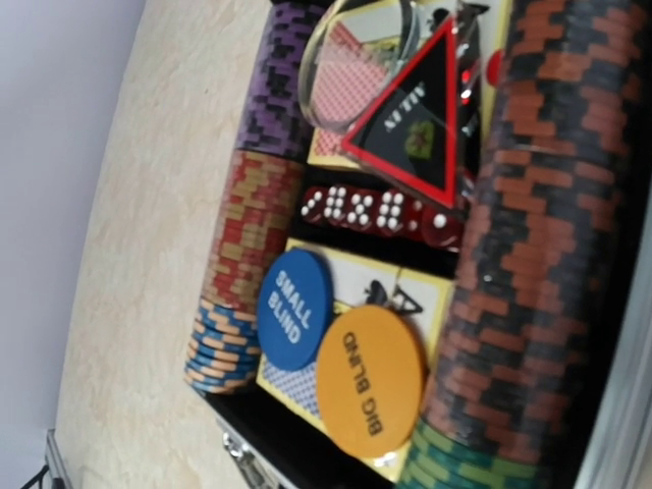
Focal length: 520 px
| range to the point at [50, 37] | 62.4 cm |
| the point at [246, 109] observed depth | 23.0 cm |
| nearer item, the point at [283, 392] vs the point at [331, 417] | the point at [331, 417] |
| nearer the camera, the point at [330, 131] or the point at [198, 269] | the point at [330, 131] |
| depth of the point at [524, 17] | 11.7 cm |
